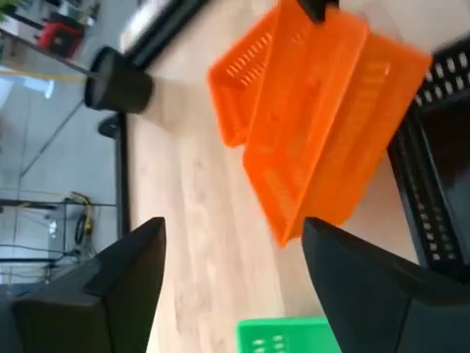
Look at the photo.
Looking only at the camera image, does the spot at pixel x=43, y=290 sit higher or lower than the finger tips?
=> Lower.
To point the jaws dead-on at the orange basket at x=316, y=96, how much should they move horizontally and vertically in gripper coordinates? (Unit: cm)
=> Right by 8.1 cm / up by 3.0 cm.
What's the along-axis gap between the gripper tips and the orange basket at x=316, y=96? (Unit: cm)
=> 17.2 cm.
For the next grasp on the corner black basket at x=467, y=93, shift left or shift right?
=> Right.
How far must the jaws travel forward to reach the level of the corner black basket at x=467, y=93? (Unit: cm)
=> 15.2 cm.
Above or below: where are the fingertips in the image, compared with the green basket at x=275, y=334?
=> Above.
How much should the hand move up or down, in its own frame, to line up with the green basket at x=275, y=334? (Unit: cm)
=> Down by 18.9 cm.
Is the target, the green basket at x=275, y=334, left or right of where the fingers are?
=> Right.
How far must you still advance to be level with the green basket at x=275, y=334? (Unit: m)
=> 0.138 m.
